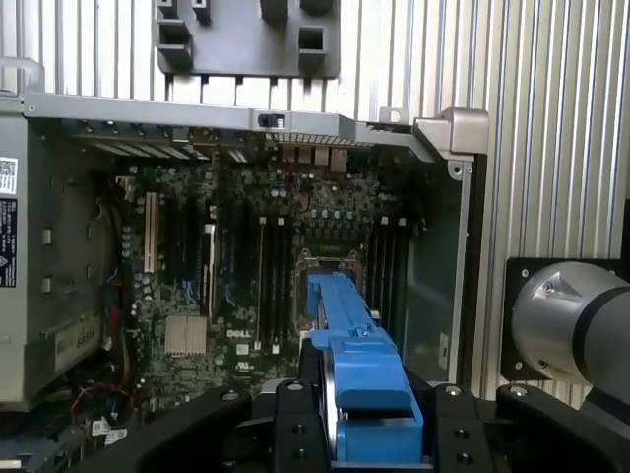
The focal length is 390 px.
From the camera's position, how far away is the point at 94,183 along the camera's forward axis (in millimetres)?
377

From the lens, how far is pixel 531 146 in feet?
1.603

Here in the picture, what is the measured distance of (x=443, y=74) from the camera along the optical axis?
1.575 feet

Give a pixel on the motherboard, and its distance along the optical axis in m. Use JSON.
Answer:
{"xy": [247, 277], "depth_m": 0.438}

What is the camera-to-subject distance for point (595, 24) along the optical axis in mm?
492

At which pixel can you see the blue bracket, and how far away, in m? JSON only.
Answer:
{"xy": [359, 365], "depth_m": 0.118}

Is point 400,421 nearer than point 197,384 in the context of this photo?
Yes

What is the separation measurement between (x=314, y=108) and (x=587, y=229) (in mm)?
379

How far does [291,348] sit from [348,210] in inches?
6.72

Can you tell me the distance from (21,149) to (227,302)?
0.239 m

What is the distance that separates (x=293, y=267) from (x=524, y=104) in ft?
1.162

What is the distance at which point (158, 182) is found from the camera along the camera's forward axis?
1.385ft

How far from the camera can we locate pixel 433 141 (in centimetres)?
30.0

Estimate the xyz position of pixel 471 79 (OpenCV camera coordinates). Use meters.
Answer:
(0.195, -0.203, 0.483)

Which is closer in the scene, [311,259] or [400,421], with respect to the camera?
[400,421]

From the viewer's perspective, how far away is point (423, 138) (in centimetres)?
30.4

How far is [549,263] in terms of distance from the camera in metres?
0.486

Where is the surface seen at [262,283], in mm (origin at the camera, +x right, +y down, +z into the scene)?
(-59, 46, 439)

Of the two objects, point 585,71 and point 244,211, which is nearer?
point 244,211
